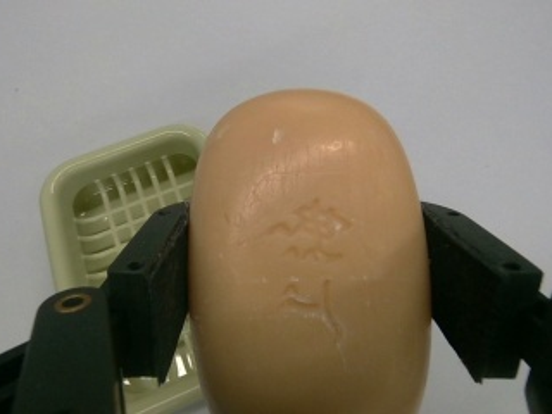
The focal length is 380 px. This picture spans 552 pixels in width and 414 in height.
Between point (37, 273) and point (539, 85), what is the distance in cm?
31.2

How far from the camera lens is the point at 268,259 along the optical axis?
7.8 cm

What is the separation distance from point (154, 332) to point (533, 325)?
0.069 metres

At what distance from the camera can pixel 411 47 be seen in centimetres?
24.8

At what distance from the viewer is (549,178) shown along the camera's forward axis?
0.214 meters

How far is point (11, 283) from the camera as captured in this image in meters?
0.183

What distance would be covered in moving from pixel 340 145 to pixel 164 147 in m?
0.123

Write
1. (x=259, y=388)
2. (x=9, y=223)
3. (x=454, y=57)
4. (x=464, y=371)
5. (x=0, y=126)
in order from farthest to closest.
(x=454, y=57), (x=0, y=126), (x=9, y=223), (x=464, y=371), (x=259, y=388)

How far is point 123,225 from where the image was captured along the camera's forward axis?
0.589 feet

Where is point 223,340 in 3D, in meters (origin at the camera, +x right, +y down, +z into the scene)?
(-0.011, 0.028, 0.078)

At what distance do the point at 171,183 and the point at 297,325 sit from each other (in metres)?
0.133

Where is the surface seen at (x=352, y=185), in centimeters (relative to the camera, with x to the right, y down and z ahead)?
(1.7, -0.5, 8.2)

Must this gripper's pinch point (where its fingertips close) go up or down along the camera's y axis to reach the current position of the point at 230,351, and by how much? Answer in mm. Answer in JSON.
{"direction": "down", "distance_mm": 22}

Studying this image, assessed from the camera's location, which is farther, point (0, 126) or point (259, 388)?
point (0, 126)

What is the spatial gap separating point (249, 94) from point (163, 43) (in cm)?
7.1

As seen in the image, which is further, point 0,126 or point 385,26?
point 385,26

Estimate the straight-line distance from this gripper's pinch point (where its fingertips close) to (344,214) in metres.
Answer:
0.035

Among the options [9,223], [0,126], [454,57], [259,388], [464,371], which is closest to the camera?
[259,388]

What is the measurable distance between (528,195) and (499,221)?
0.081 feet

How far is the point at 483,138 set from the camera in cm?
22.2

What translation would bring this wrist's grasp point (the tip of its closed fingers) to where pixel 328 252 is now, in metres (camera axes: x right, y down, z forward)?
(0.005, 0.002, -0.036)

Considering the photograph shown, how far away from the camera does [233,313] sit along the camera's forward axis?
7.7cm

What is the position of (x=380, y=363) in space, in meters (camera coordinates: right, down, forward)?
(0.021, 0.032, 0.077)

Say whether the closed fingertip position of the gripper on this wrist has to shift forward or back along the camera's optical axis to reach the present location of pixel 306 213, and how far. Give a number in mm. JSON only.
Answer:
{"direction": "back", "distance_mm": 34}

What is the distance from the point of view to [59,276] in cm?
15.3

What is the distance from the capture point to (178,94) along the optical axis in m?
0.230

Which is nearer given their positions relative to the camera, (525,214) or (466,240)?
(466,240)
